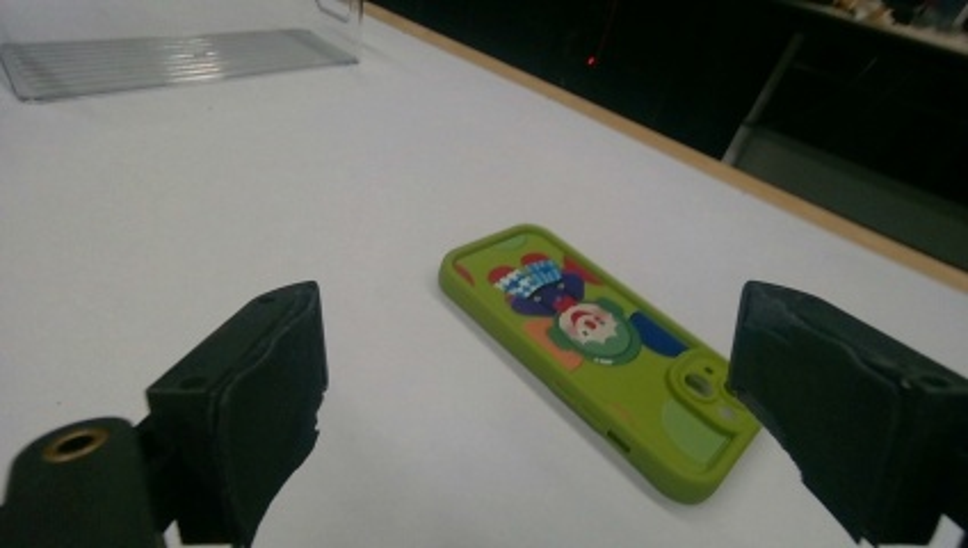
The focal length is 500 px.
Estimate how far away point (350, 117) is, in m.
0.366
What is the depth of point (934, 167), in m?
1.411
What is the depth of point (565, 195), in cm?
34.2
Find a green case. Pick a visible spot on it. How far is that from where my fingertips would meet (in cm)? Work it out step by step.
Where the fingertips would meet: pixel (522, 302), depth ≈ 11.2 cm
Green case: pixel (624, 364), depth ≈ 20.8 cm
Ahead = object depth - fingertip depth = 20.8 - 11.2 = 9.6 cm
Right of the fingertips ≈ 5.1 cm
Down from the fingertips ≈ 3.2 cm
Total distance = √(ahead² + right² + down²) = √(9.6² + 5.1² + 3.2²) = 11.3 cm
